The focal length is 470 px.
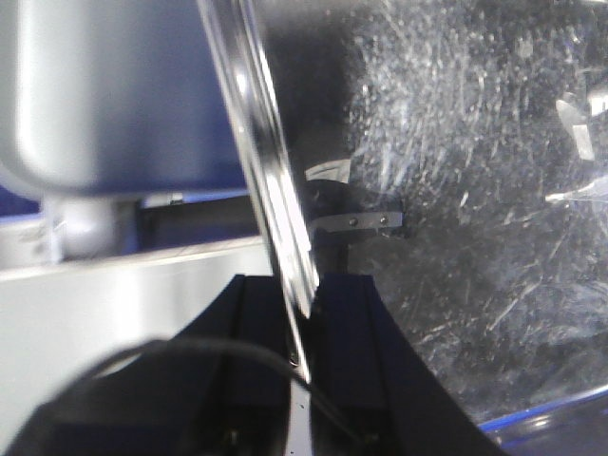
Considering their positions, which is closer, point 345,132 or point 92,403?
point 92,403

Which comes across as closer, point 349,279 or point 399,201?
point 349,279

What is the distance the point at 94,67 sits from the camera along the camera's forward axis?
0.193 meters

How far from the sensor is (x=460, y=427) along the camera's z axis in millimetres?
65

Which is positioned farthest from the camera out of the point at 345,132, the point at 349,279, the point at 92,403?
the point at 345,132

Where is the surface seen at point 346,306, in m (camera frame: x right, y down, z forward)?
(0.011, 0.021, 0.098)

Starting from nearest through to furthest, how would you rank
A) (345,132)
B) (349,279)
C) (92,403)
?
(92,403) → (349,279) → (345,132)

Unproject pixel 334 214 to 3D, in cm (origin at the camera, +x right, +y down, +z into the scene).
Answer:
(1.6, 0.3, 17.6)

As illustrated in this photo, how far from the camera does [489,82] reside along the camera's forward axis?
0.579ft

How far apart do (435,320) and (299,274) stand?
9.0 cm

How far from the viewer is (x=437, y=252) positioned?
0.189m

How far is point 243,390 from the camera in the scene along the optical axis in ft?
0.241

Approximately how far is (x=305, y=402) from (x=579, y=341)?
0.189m

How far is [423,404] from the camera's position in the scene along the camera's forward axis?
0.230ft

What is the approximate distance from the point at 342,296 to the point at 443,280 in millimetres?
105

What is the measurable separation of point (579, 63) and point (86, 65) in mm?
195

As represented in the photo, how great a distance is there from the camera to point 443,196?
0.183m

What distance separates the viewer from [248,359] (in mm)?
79

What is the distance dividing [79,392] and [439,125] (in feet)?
0.494

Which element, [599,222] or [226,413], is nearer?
[226,413]

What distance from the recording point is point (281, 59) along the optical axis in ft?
0.522

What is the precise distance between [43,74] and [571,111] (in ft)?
0.688

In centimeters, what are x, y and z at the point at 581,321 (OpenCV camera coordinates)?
(13.0, 5.2, 21.1)
